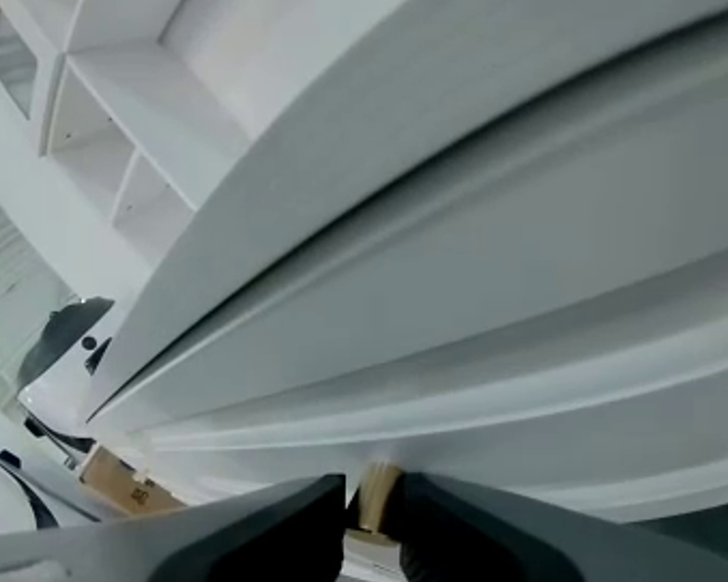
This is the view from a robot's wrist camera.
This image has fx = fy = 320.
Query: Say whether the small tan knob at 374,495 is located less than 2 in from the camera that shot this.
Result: no
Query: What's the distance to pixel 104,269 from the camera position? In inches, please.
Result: 47.5 in
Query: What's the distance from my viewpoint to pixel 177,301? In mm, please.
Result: 91 mm
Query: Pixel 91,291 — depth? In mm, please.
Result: 1396 mm
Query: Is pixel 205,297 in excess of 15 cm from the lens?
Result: no
